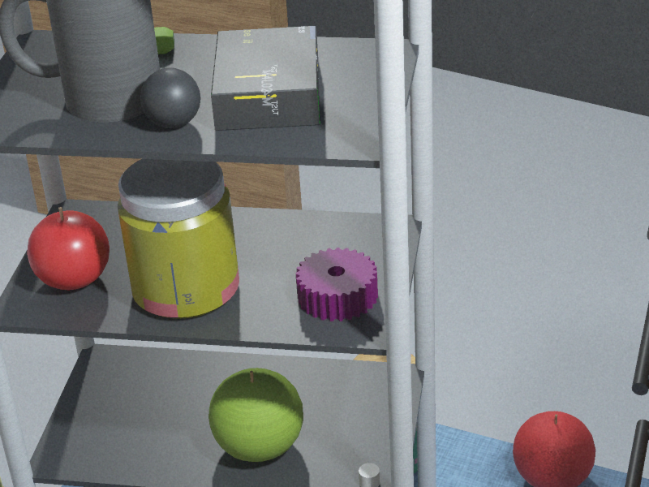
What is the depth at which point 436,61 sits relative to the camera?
149.18 inches

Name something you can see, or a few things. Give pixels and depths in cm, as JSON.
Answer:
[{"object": "gear", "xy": [337, 284], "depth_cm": 98.7}, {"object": "jar", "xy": [178, 236], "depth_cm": 95.3}]

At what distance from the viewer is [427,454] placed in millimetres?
1233

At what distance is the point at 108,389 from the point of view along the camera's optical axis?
1.179m

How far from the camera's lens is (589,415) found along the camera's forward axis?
2635 mm

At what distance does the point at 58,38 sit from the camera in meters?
0.907

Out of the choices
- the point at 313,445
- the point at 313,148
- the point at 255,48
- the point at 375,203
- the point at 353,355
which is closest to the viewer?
the point at 313,148

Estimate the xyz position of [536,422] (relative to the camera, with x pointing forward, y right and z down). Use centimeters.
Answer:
(125.4, 19.3, 16.3)

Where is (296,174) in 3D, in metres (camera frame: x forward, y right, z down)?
(2.976, -0.061, -0.150)

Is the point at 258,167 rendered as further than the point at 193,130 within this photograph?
Yes

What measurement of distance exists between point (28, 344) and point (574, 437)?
1.870 m

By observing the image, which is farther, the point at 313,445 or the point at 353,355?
the point at 353,355

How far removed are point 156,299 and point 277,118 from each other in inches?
6.81

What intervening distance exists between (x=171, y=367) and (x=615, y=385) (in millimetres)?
1668

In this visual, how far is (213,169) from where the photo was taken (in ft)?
3.204

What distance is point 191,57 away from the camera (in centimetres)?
100.1

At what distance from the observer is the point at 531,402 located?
2.671 metres

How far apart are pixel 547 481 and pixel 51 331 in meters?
0.489
